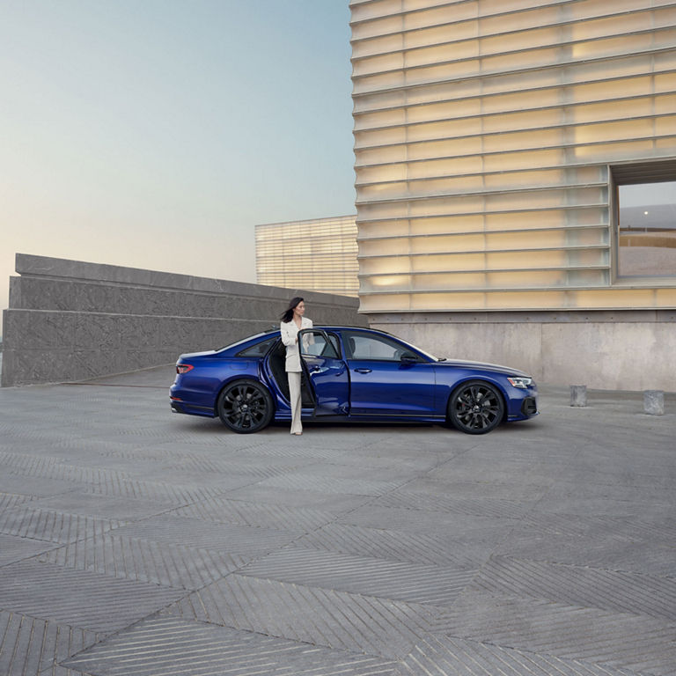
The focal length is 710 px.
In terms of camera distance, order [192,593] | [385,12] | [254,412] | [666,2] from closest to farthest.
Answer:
[192,593], [254,412], [666,2], [385,12]

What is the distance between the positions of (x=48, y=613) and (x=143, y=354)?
59.2ft

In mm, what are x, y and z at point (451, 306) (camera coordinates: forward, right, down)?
(18516, 2938, -812)

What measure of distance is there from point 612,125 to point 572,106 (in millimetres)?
1049

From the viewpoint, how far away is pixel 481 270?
18203 mm

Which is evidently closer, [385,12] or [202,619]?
[202,619]

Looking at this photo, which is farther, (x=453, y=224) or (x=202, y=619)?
(x=453, y=224)

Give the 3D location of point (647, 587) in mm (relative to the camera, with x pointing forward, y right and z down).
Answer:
(3807, 1652, 1333)

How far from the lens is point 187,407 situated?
975 centimetres

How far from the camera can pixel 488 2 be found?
1792cm

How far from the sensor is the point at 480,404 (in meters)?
9.54

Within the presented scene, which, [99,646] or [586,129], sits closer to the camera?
[99,646]

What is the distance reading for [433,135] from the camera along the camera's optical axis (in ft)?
61.1

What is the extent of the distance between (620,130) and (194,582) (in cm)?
1614

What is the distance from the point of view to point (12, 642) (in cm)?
317

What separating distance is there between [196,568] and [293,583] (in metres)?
0.63

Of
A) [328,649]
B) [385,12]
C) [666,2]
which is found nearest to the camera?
[328,649]

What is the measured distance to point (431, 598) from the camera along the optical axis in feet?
12.0

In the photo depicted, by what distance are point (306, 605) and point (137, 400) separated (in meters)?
11.1

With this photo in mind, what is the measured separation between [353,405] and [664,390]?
987 cm

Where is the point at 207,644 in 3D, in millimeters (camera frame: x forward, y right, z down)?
(3141, -576, 1352)

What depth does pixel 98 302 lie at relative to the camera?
1945 centimetres

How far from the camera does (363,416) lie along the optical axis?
959 cm
